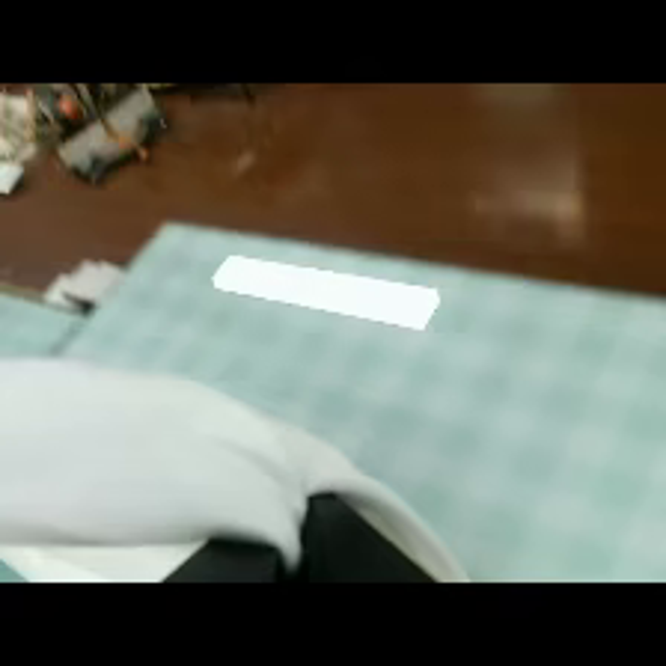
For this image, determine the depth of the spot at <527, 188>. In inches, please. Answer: It's 68.2 inches away.
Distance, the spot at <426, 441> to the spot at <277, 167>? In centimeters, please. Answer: I get 161.3 centimeters.
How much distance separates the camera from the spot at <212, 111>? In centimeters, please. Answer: Looks like 249.0 centimeters.
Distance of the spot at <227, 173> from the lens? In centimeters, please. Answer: Approximately 221.2 centimeters.
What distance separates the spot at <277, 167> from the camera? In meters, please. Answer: The depth is 2.143 meters.
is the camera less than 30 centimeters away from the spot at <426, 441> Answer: No.
